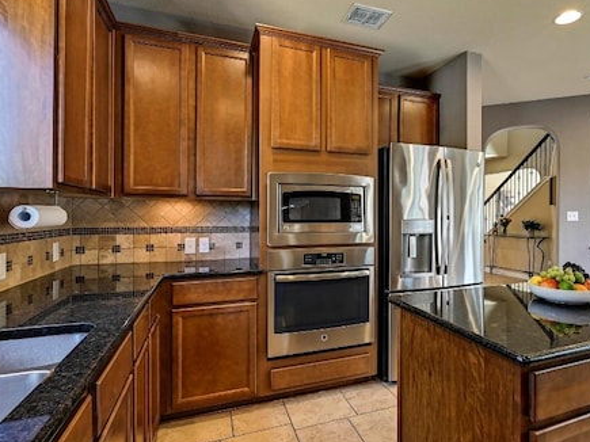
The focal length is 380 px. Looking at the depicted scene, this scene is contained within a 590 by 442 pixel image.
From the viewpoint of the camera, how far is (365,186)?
9.03 feet

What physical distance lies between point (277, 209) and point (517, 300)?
5.16 feet

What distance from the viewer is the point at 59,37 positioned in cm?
173

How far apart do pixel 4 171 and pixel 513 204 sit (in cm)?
795

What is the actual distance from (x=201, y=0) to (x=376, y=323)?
2660 mm

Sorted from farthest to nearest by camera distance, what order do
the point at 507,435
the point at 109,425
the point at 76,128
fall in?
1. the point at 76,128
2. the point at 109,425
3. the point at 507,435

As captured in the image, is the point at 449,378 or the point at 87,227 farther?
the point at 87,227

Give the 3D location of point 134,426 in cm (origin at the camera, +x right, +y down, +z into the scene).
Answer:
(-63, 82, 164)

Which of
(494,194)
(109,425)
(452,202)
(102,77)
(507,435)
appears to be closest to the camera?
(507,435)

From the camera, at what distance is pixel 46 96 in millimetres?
1683

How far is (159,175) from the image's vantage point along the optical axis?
2.74 meters

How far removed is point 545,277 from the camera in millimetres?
1524

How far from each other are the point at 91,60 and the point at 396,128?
2367mm

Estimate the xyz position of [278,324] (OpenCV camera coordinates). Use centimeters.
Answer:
(-9, 70, 261)

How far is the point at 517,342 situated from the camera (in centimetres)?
105

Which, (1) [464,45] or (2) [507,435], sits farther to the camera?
(1) [464,45]

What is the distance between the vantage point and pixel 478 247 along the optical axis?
2.96 meters

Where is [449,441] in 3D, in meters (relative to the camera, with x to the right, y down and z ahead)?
(0.54, 0.76, 1.25)

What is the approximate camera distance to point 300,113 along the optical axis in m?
2.67

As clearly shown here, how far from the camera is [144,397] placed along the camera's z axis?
1855mm

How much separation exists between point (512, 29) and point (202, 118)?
97.8 inches

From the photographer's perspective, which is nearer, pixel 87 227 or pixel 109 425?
pixel 109 425

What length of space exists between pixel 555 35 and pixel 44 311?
3828 mm
